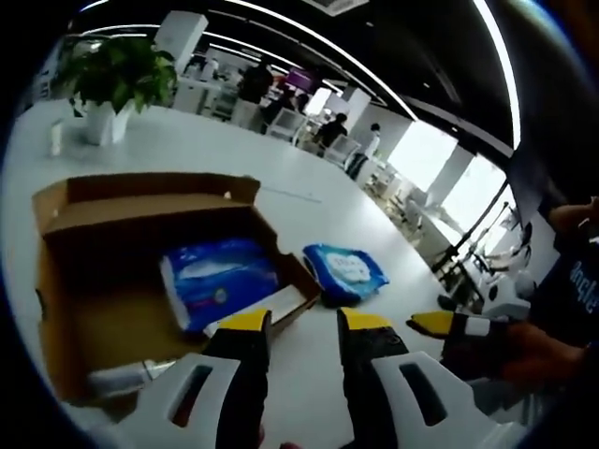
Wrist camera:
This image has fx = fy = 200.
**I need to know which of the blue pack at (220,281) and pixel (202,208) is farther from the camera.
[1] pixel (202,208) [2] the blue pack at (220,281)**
1

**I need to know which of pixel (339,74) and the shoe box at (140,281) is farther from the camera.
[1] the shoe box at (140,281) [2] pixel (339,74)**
2

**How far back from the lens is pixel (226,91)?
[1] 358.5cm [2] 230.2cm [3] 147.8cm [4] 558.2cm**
2

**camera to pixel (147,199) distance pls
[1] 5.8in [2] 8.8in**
2

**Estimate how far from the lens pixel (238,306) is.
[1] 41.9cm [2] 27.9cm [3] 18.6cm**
3

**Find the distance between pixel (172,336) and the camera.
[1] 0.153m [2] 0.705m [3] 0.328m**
1

